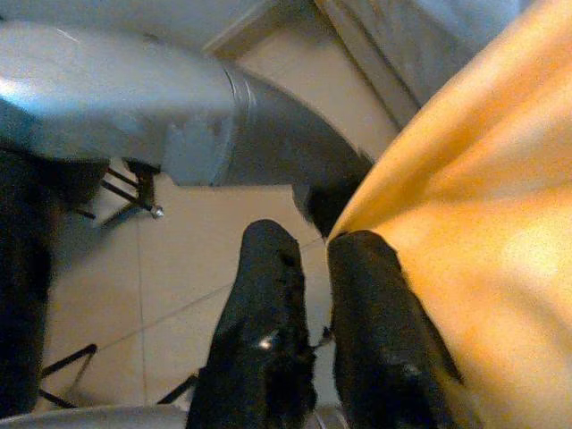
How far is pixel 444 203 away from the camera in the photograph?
0.091 m

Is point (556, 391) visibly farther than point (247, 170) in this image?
No

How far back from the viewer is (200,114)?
0.742 feet

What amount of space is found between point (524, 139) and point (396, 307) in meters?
0.046

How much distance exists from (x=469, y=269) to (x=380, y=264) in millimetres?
21

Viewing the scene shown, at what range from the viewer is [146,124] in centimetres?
21.0

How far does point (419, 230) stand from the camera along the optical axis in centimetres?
8.9

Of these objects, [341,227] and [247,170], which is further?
[247,170]

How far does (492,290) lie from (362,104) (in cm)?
85.1

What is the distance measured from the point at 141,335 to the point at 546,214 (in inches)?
42.45

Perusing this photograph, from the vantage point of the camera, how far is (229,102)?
0.236 m

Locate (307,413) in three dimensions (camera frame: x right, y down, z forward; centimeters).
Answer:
(0.4, 3.7, 6.7)

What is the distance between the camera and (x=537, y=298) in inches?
2.66

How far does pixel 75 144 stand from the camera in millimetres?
200

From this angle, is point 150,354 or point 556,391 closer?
point 556,391

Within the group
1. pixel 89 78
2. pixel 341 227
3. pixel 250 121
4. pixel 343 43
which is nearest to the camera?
pixel 341 227

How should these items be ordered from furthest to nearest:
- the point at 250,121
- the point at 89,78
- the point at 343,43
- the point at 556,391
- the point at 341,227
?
the point at 343,43
the point at 250,121
the point at 89,78
the point at 341,227
the point at 556,391

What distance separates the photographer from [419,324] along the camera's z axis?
6.2 centimetres

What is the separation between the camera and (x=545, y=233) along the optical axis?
0.073 m

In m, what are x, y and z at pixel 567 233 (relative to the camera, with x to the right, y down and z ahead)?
(0.056, 0.004, 0.071)

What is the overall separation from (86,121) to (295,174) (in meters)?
0.164

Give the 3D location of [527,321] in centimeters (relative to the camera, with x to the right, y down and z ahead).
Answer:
(4.5, 2.0, 6.7)
